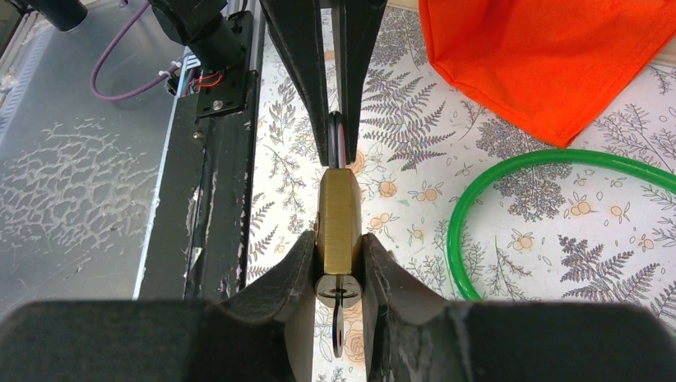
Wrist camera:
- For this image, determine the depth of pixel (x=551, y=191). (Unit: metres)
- 0.321 m
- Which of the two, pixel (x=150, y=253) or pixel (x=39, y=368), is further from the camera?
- pixel (x=150, y=253)
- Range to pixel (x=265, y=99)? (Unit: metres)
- 0.474 m
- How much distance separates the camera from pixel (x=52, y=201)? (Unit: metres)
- 0.494 m
